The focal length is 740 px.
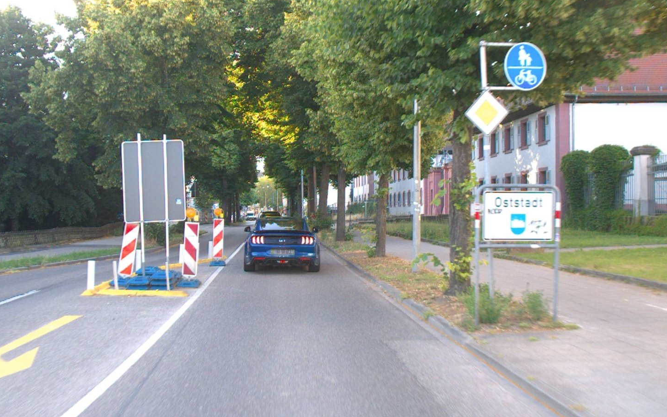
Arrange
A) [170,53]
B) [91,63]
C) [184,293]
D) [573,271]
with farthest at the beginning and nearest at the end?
[170,53]
[91,63]
[573,271]
[184,293]

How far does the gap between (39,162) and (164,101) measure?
516 inches

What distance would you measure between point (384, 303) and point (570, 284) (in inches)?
147

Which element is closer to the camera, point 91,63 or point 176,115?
point 91,63

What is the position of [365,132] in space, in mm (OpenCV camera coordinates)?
(916, -2081, 21276)

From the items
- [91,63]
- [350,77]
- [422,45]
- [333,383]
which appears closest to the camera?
[333,383]

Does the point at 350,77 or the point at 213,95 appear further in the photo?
the point at 213,95

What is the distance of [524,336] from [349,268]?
11296mm

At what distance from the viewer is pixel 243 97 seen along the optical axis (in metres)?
49.2

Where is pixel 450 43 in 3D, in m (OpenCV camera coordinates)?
(1.69, -2.29, 10.87)

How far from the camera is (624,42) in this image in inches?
411

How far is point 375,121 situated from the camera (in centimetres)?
2063

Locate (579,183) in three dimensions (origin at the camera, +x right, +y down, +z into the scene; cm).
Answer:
(1240, -122, 3803)

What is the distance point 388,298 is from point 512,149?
121ft

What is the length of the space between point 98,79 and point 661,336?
93.8 feet

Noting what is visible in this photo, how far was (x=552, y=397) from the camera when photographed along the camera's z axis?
6.15 meters

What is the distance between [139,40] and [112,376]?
25.2m

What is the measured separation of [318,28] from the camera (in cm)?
1233

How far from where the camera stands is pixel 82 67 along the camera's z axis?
3033 cm

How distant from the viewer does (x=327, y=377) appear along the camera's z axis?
6.98 m

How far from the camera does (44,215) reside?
41.3m

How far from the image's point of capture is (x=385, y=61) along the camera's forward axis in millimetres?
12545

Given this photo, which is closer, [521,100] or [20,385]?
[20,385]
